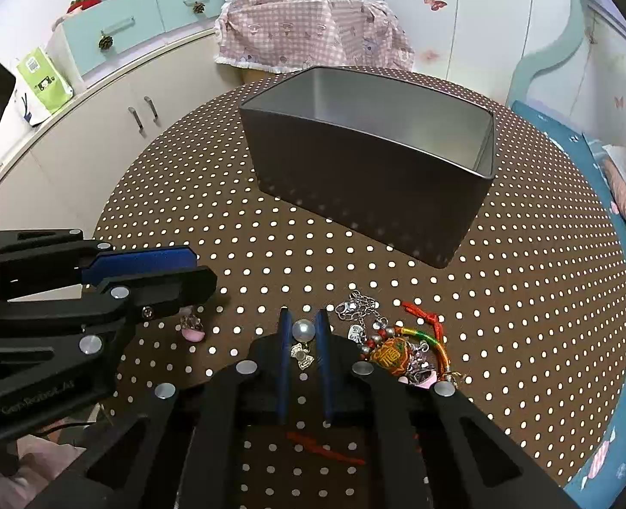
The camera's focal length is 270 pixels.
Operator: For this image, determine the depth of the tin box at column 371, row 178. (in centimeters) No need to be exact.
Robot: 12cm.
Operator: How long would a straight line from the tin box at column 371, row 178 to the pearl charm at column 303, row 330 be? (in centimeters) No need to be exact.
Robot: 8cm.
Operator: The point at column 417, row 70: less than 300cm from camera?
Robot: Yes.
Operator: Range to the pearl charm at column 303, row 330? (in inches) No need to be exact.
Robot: 4in.
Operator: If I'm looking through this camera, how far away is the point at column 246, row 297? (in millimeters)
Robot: 141mm.
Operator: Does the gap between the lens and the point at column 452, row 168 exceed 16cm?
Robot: No.
